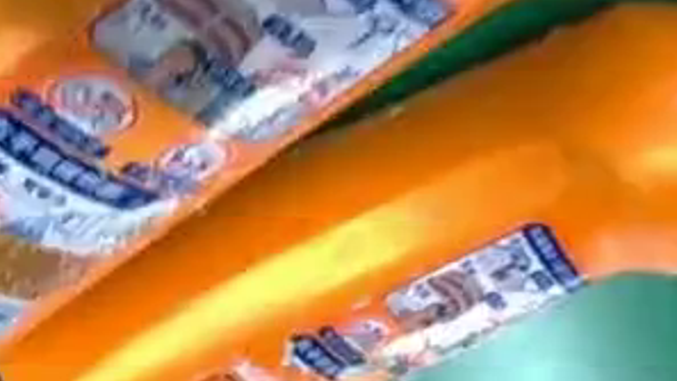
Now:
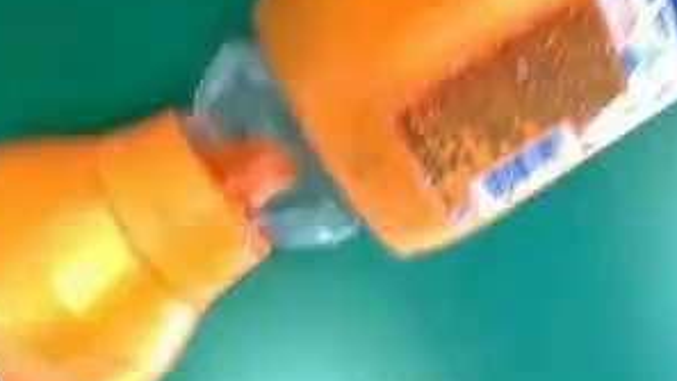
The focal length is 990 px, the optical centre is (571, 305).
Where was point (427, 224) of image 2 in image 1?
out of view
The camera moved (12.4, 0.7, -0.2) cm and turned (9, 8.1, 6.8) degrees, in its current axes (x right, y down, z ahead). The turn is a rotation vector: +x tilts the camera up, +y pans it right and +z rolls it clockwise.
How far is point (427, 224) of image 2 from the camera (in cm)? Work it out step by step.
Match in image 1: out of view, so can't triangulate
Depth ≈ 28.2 cm
